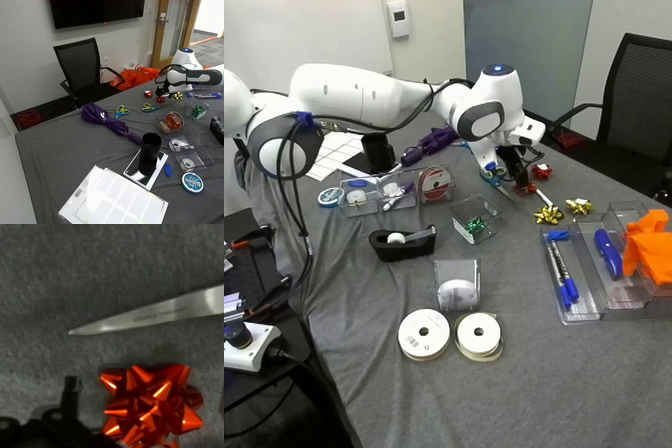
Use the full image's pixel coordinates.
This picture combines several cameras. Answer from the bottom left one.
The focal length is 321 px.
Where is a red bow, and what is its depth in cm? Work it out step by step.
Location: (152, 409)
Opposite edges: (150, 367), (153, 446)
Apparent span = √((153 - 150)² + (446 - 367)²) = 79 px
Physical span ≈ 4.5 cm
Depth = focal length × physical span / apparent span = 321 × 4.5 / 79 = 18.3 cm
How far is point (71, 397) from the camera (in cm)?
13.6
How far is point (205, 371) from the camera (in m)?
0.198
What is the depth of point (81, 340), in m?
0.182
